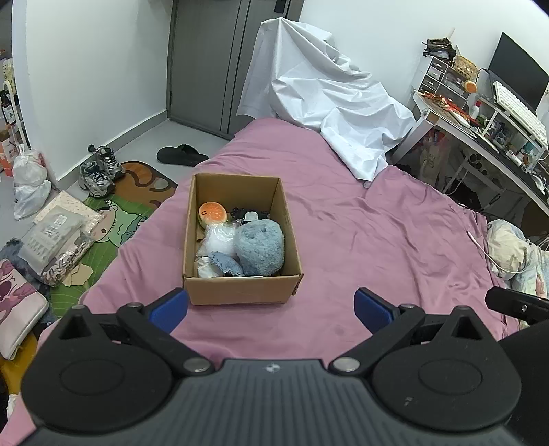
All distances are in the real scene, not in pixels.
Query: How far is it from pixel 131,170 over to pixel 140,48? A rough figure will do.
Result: ~71 cm
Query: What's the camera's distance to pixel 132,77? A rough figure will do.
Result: ~110 cm
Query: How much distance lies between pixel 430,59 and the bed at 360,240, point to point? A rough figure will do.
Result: ~85 cm
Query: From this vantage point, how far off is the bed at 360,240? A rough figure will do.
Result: ~51 cm
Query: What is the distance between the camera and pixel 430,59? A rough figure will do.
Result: ~70 cm
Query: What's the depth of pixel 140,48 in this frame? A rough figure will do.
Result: ~102 cm
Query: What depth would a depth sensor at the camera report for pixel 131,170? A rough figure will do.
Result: ~117 cm
